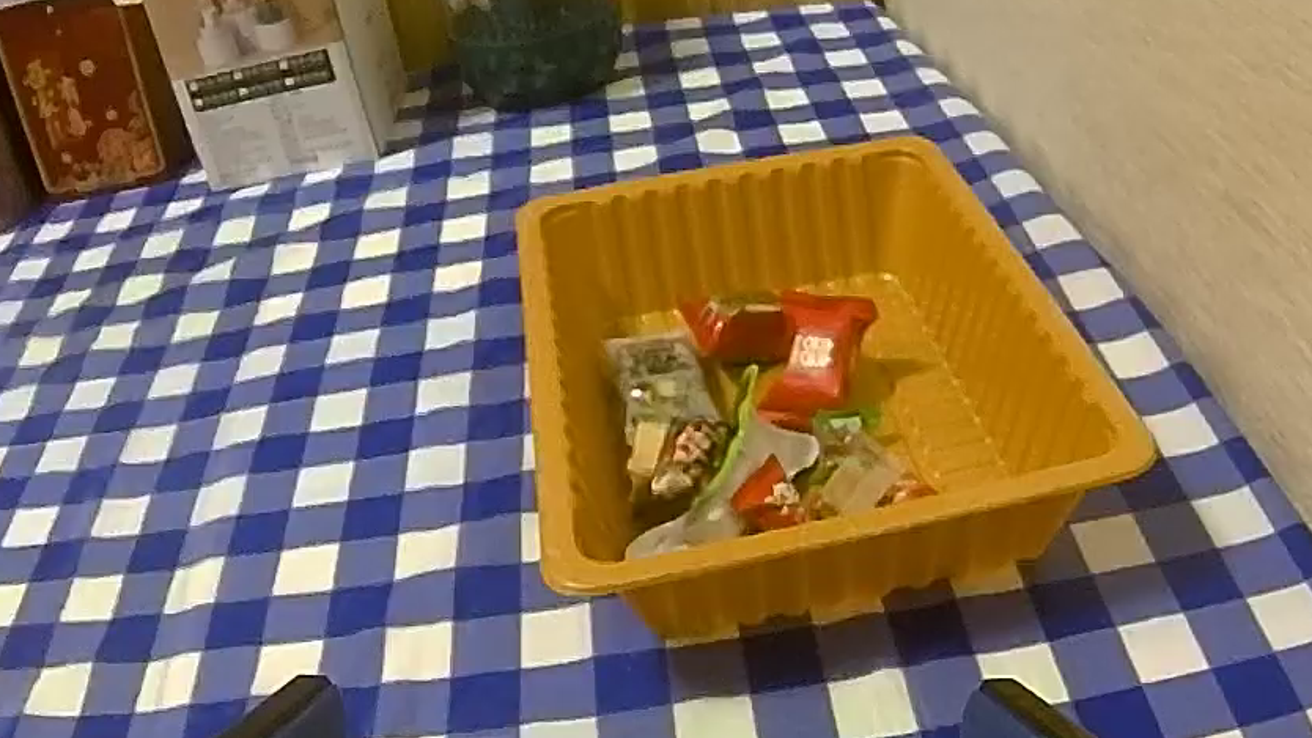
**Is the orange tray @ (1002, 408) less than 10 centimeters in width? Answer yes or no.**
No

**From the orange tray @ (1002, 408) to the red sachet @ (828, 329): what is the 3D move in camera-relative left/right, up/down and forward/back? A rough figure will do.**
Left by 7 centimeters, up by 3 centimeters and forward by 3 centimeters

